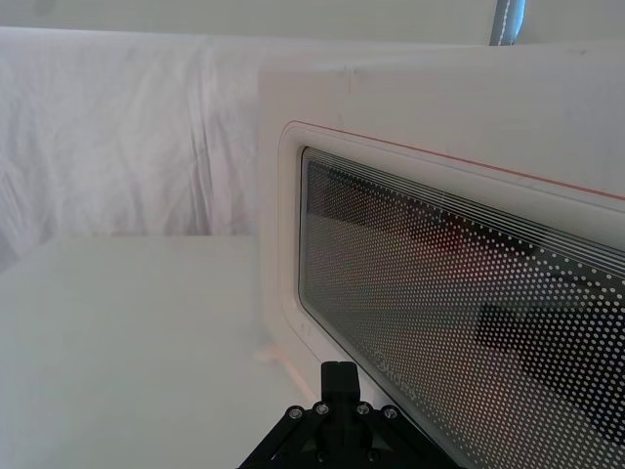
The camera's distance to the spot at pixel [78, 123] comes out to 61.8 centimetres.
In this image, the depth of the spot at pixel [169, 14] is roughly 80.6 centimetres.
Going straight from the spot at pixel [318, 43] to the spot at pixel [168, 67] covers 24.2 centimetres.
